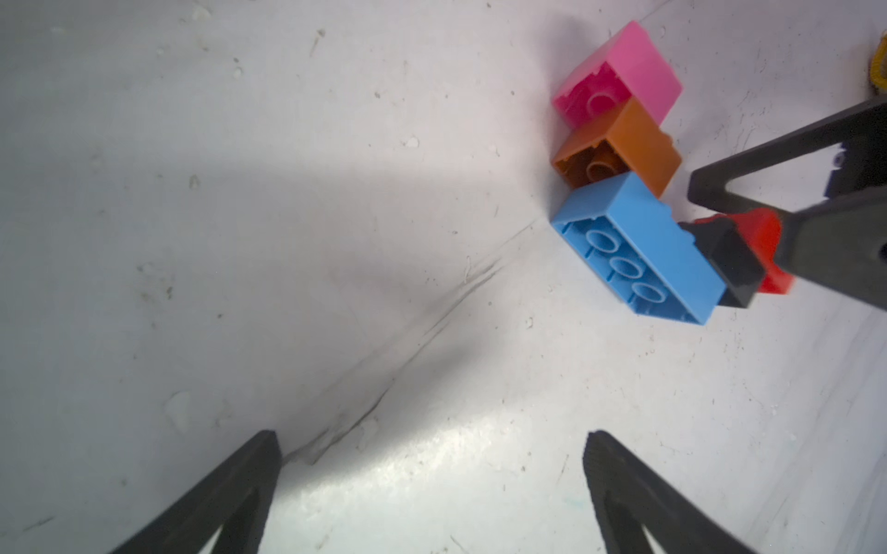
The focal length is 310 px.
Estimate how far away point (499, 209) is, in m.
0.128
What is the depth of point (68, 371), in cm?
8.0
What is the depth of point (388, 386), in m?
0.112
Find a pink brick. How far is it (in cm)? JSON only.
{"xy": [626, 70], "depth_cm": 11.1}
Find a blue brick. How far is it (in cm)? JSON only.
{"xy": [617, 225], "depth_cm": 11.0}
